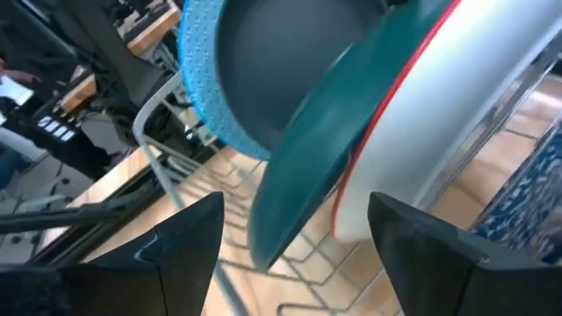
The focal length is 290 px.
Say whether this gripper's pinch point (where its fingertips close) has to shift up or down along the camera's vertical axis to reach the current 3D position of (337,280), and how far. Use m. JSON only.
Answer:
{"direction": "down", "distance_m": 0.087}

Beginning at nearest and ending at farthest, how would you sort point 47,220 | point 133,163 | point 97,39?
point 97,39, point 47,220, point 133,163

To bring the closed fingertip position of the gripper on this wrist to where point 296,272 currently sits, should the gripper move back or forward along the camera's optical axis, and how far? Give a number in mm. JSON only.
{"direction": "forward", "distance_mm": 156}

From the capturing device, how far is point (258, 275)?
28.4 cm

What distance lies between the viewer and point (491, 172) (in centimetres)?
22.9

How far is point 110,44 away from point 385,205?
330mm

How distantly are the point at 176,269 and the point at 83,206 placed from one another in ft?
1.459

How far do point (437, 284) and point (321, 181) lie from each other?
5.2 cm

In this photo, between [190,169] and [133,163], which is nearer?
[190,169]

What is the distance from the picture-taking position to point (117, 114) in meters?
0.353

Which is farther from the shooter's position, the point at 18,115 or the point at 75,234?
the point at 18,115

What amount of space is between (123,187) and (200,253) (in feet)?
1.539

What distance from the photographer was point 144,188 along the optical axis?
1.460 ft

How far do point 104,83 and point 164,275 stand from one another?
0.341 m

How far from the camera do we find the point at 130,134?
0.373 m

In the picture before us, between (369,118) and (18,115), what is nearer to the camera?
(369,118)

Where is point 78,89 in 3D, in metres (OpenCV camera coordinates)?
(-1.075, -0.353, 1.520)

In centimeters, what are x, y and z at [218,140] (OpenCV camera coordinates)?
(-9.3, -2.3, 43.5)

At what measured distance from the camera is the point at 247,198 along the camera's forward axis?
353 mm

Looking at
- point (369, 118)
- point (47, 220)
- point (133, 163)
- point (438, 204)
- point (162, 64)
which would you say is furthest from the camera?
point (133, 163)

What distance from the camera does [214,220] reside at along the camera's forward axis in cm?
9.1

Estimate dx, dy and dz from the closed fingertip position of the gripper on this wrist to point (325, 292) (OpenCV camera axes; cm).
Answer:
(2.8, 9.7, 13.2)

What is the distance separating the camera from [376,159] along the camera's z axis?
0.111 meters

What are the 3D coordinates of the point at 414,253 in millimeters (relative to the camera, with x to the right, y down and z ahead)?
(37, 27, 78)

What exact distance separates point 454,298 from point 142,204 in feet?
1.509

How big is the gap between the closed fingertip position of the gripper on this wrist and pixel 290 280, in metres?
0.182

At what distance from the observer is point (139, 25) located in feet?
4.864
